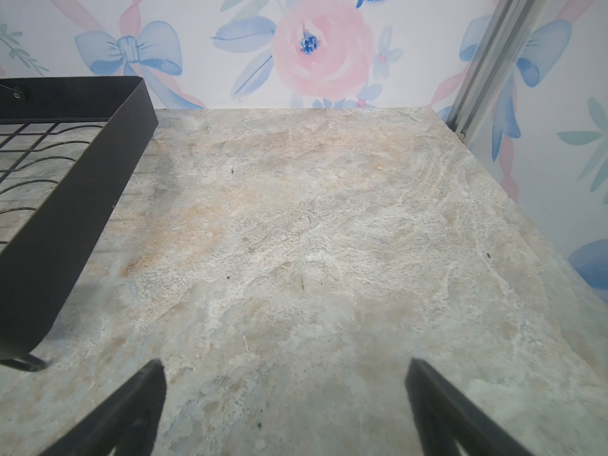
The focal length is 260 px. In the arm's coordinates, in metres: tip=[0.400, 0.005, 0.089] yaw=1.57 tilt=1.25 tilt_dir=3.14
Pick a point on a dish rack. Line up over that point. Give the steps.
Dish rack: pixel (8, 212)
Spot straight below the gripper: (283, 419)
Gap right in the picture ≈ -0.263 m
Gap up in the picture ≈ 0.153 m
Picture right, in the arm's axes = (cos(yaw), sin(yaw)) = (cos(1.57), sin(1.57)) = (0.001, 1.000)
Picture up, in the arm's axes = (-sin(yaw), cos(yaw)) = (-1.000, 0.001)
Move = gap right * picture right + gap up * picture up = -0.263 * (0.001, 1.000) + 0.153 * (-1.000, 0.001) = (-0.153, -0.263) m
New position = tip + move = (0.400, 0.005) + (-0.153, -0.263) = (0.247, -0.258) m
Distance to move = sqrt((-0.153)^2 + (-0.263)^2) = 0.304 m
Lined up already (within 0.02 m)? 0.304 >= 0.02, so no
